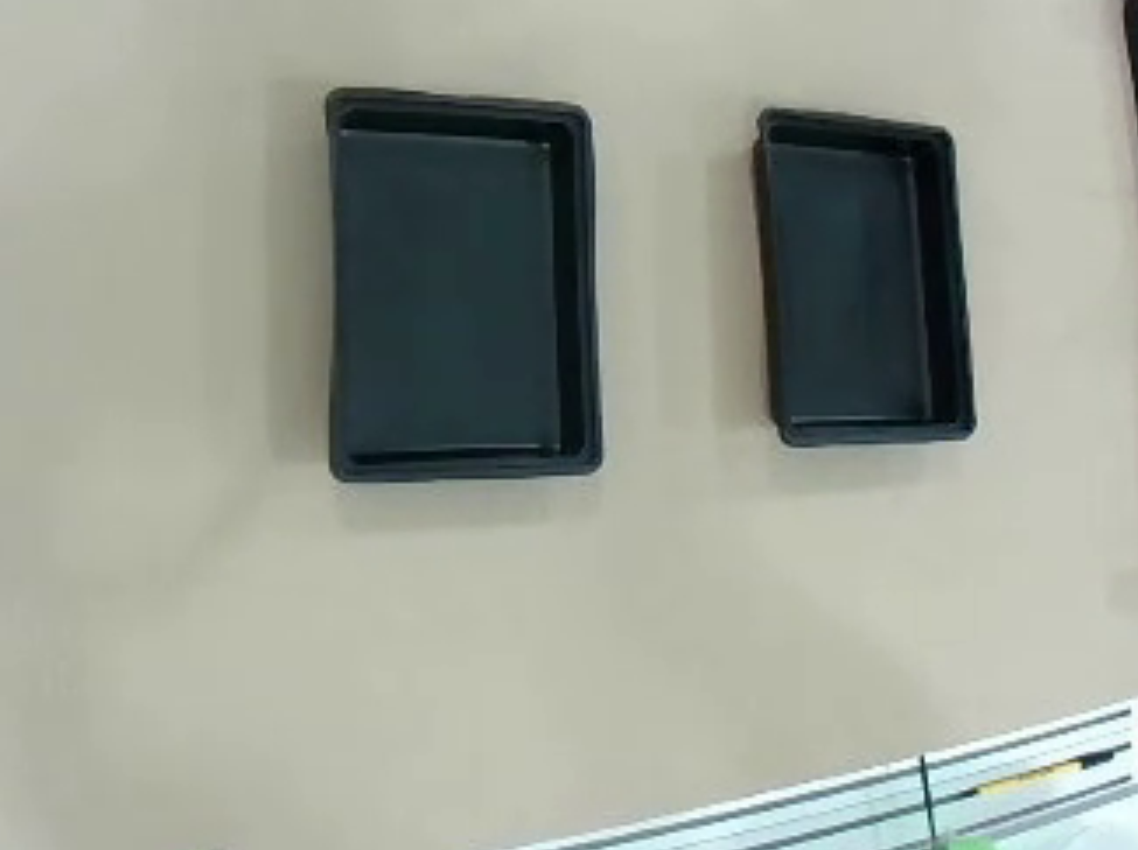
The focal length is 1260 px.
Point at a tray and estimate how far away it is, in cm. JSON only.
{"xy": [460, 194], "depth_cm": 63.2}
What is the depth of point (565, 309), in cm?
64.5
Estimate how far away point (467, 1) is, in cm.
63.4
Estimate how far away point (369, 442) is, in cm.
61.7
